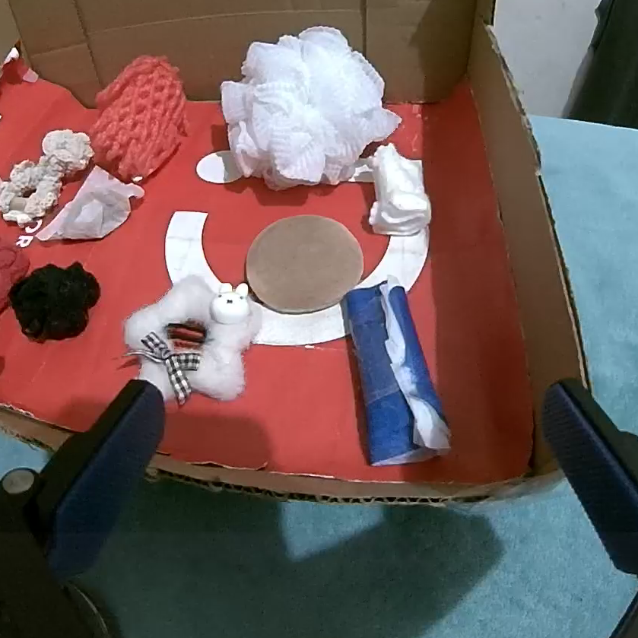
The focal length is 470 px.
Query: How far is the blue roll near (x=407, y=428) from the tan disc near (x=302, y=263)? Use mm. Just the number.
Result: 92
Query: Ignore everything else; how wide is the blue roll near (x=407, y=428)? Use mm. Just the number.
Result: 26
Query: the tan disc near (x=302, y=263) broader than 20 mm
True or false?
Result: True.
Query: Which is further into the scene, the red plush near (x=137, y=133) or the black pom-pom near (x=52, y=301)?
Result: red plush
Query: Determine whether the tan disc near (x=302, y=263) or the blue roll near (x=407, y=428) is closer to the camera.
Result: blue roll
